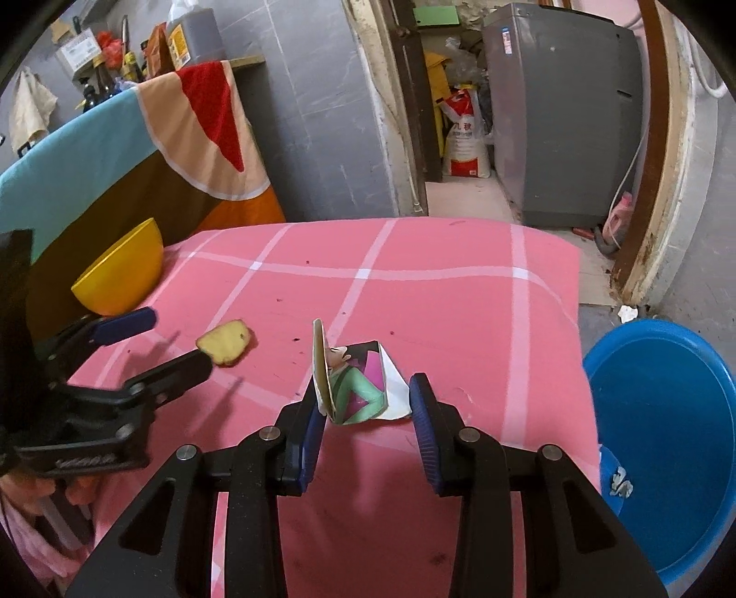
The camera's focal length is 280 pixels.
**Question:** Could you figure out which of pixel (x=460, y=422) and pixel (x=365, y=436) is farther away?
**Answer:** pixel (x=365, y=436)

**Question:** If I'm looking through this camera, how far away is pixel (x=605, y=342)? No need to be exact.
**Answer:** about 7 inches

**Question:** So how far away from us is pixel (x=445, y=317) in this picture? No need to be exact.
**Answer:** about 6 inches

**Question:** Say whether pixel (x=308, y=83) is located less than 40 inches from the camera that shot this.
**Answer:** yes

